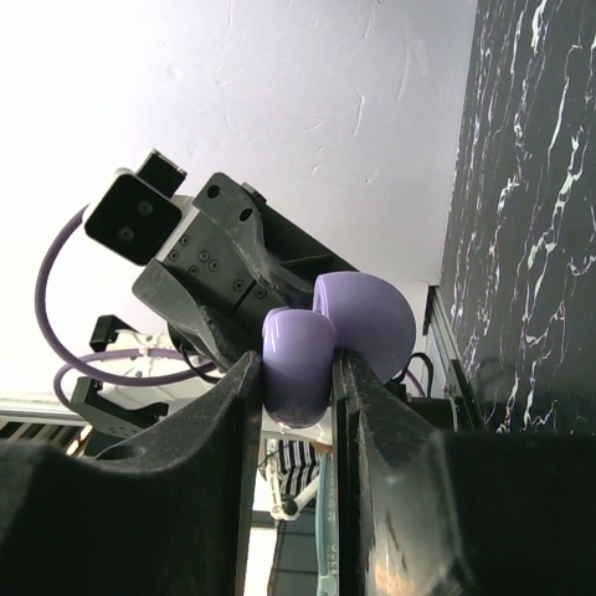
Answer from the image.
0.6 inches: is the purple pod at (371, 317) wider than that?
yep
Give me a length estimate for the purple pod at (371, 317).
around 1.5 inches
